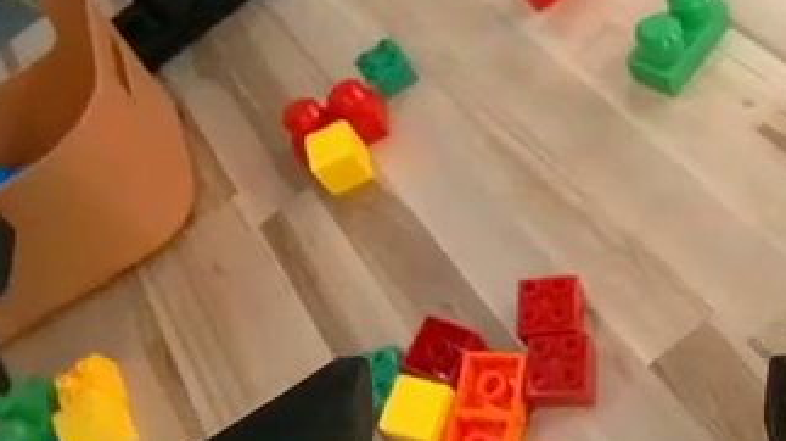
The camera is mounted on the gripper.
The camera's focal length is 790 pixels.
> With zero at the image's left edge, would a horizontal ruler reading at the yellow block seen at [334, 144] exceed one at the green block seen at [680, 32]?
no
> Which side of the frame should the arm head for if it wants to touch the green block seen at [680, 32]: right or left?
right
